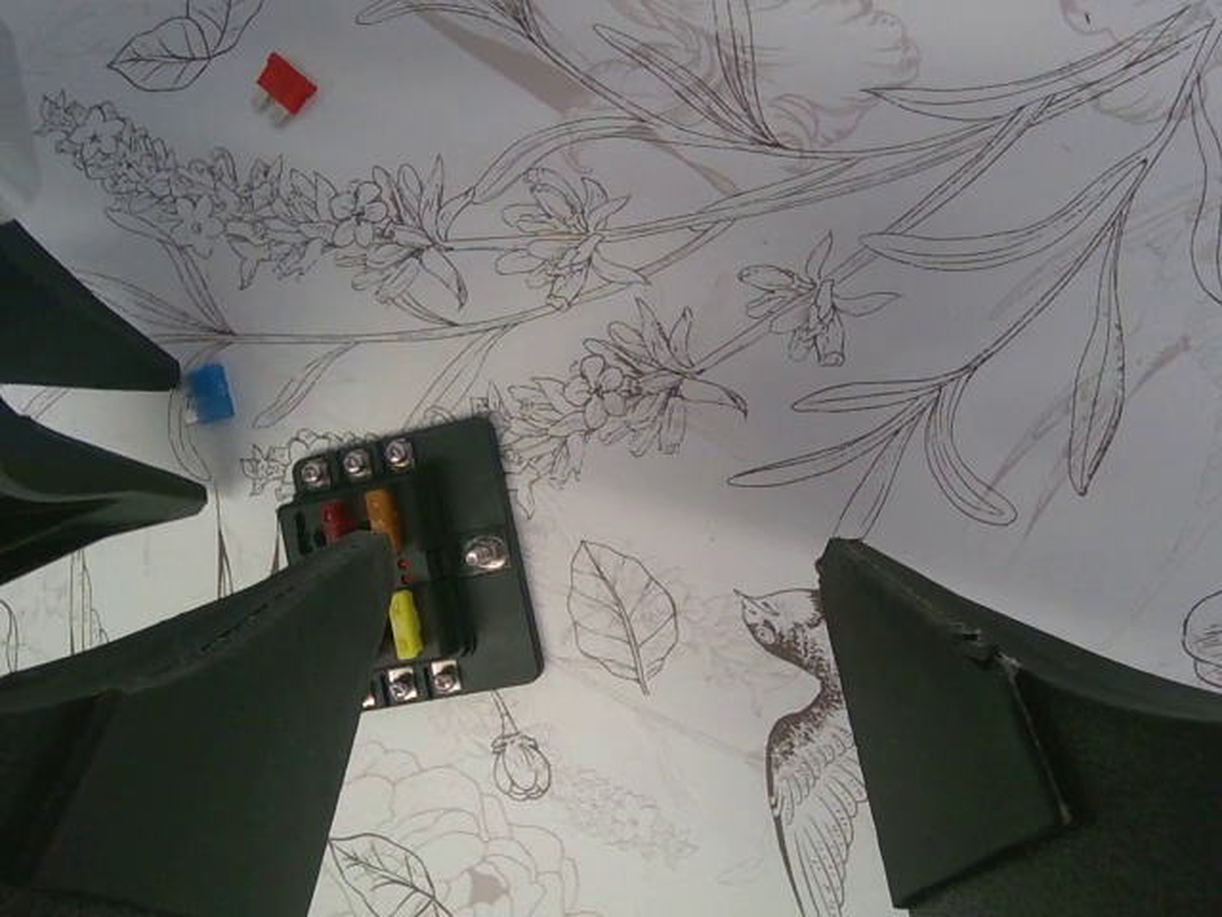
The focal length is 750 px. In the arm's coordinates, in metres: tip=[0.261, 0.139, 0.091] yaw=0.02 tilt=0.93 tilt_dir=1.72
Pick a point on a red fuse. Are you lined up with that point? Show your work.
Red fuse: at (287, 86)
Going straight down, the gripper lands at: (646, 533)
Offset right in the picture ≈ -0.122 m
Offset up in the picture ≈ 0.149 m
Picture right, in the arm's axes = (cos(yaw), sin(yaw)) = (cos(0.02), sin(0.02)) = (1.000, 0.020)
Picture up, in the arm's axes = (-sin(yaw), cos(yaw)) = (-0.020, 1.000)
Move = offset right × picture right + offset up × picture up = -0.122 × (1.000, 0.020) + 0.149 × (-0.020, 1.000) = (-0.125, 0.147) m
Target = tip + move = (0.261, 0.139) + (-0.125, 0.147) = (0.136, 0.286) m
Length of the move = √((-0.125)² + 0.147²) = 0.193 m
Lined up (within 0.02 m)? 0.193 ≥ 0.02, so no
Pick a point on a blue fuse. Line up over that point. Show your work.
Blue fuse: at (205, 383)
Going straight down, the gripper lands at: (646, 533)
Offset right in the picture ≈ -0.155 m
Offset up in the picture ≈ 0.050 m
Picture right, in the arm's axes = (cos(yaw), sin(yaw)) = (cos(0.02), sin(0.02)) = (1.000, 0.020)
Picture up, in the arm's axes = (-sin(yaw), cos(yaw)) = (-0.020, 1.000)
Move = offset right × picture right + offset up × picture up = -0.155 × (1.000, 0.020) + 0.050 × (-0.020, 1.000) = (-0.156, 0.047) m
Target = tip + move = (0.261, 0.139) + (-0.156, 0.047) = (0.105, 0.186) m
Length of the move = √((-0.156)² + 0.047²) = 0.163 m
Lined up before moving (within 0.02 m)? 0.163 ≥ 0.02, so no
